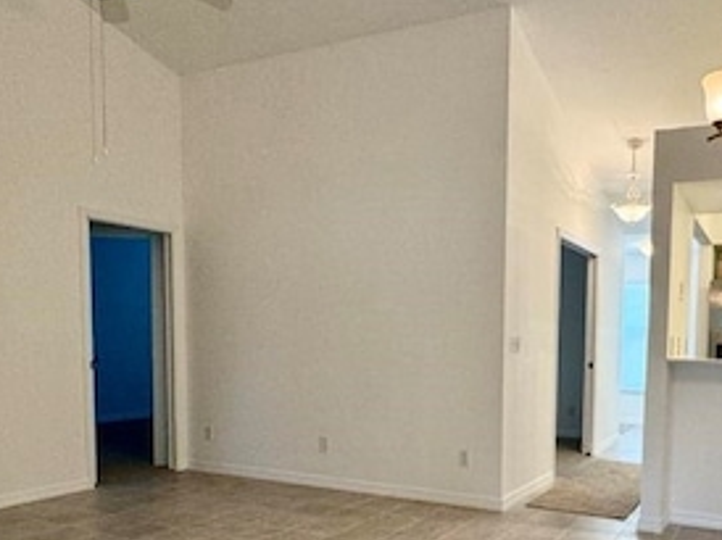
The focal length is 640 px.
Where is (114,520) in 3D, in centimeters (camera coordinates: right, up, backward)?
(-160, -170, -424)

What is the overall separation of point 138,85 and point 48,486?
325 cm

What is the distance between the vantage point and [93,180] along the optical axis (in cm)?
545

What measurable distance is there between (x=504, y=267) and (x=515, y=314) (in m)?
0.39

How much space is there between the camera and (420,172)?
4846 mm

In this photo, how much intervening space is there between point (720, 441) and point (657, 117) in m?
3.14

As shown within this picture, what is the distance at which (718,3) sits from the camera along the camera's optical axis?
404cm

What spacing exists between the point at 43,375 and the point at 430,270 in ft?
9.63

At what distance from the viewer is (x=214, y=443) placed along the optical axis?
580 centimetres

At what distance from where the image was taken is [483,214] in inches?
178

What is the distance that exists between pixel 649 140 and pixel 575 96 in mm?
1249

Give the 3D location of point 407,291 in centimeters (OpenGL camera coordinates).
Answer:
(38, -21, -483)

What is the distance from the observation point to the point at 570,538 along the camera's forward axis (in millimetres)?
3561

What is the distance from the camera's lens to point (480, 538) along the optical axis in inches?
142

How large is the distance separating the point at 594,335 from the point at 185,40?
185 inches

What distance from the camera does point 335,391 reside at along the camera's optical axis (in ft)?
16.7

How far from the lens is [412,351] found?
15.6 ft

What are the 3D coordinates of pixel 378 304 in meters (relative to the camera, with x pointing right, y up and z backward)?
(0.17, -0.32, -4.96)
